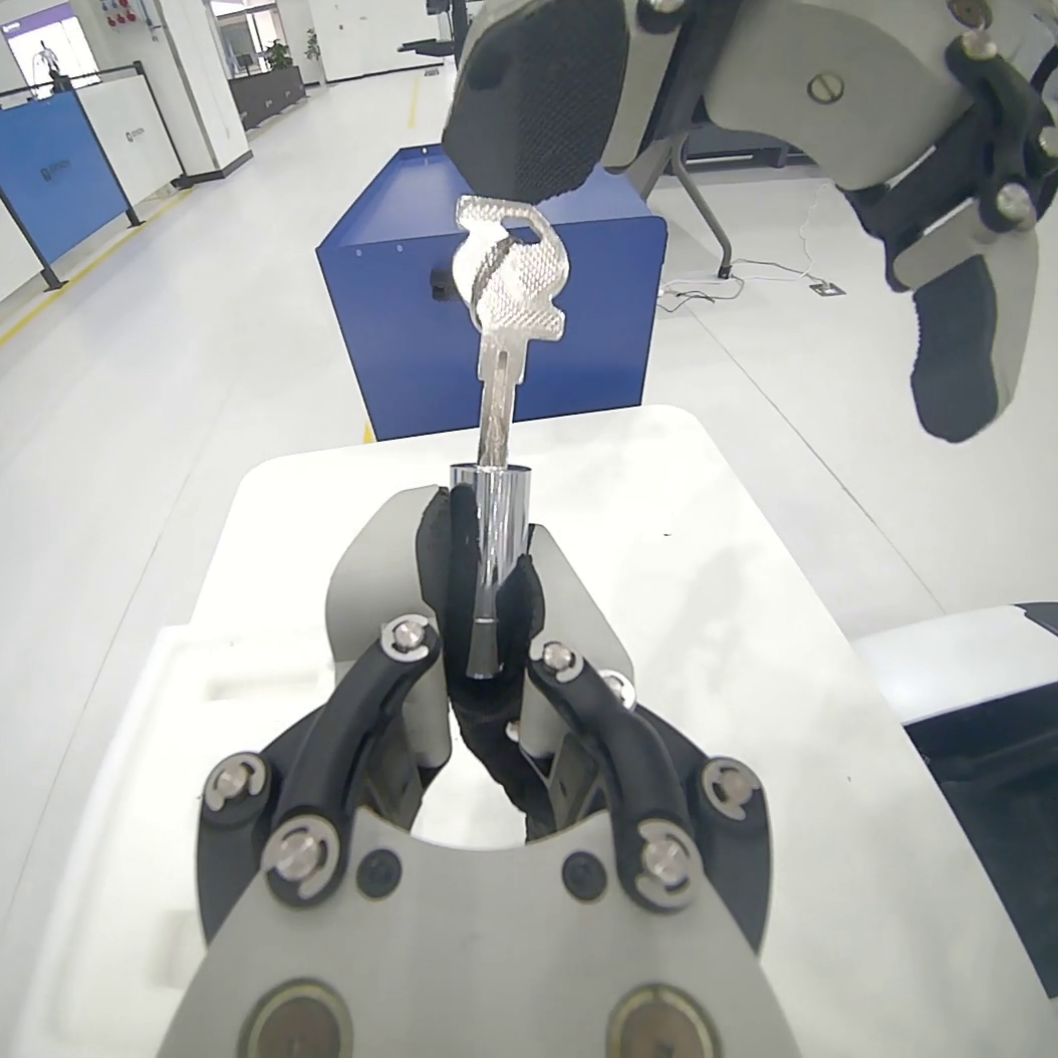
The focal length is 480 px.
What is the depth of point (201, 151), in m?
4.630
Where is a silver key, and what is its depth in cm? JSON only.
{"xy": [507, 279], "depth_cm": 11.2}
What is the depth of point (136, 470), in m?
1.675
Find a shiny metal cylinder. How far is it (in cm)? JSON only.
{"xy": [502, 489], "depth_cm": 11.1}
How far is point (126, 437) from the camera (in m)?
1.830
